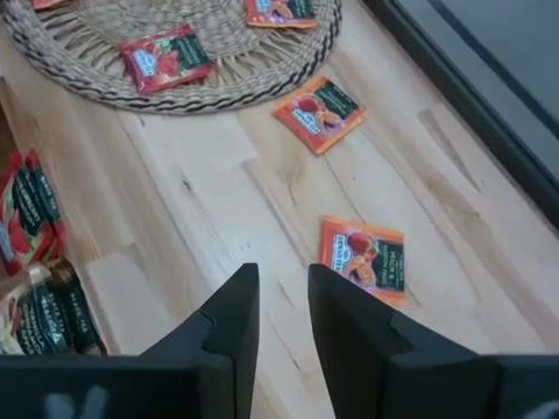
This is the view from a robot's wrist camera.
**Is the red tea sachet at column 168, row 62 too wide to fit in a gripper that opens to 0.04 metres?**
yes

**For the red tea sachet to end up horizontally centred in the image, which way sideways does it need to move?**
right

